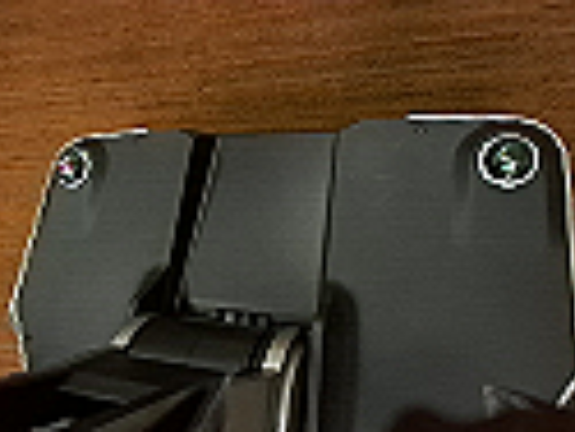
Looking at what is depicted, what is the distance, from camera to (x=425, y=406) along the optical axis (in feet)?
1.21

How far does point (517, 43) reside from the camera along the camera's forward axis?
662 mm

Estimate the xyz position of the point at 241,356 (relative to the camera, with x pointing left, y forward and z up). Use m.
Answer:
(0.037, 0.341, -0.115)

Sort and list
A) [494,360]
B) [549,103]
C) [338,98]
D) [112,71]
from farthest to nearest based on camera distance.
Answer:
[112,71] > [338,98] > [549,103] > [494,360]

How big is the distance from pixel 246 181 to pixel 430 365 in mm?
305

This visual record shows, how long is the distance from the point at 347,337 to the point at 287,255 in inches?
4.91

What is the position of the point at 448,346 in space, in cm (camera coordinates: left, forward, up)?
(-15.0, 38.4, -12.3)

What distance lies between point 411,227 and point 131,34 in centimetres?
77.6

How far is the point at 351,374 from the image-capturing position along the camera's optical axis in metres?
0.39

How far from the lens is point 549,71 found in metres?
0.64

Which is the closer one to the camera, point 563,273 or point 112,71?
point 563,273

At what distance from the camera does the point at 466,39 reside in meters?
0.68

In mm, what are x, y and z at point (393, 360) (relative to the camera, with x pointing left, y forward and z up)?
(-99, 387, -136)

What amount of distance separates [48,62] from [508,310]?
101.5 cm

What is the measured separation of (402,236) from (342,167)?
102 mm

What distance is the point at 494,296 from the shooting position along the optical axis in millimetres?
386

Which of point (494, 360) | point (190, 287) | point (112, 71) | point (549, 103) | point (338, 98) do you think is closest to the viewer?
point (494, 360)

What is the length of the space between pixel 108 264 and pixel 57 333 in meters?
0.11

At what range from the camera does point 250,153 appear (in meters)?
0.55

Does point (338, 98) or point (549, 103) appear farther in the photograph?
point (338, 98)

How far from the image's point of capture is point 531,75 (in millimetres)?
646

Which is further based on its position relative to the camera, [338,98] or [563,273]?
[338,98]

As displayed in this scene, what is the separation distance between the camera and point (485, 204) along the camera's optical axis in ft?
1.33
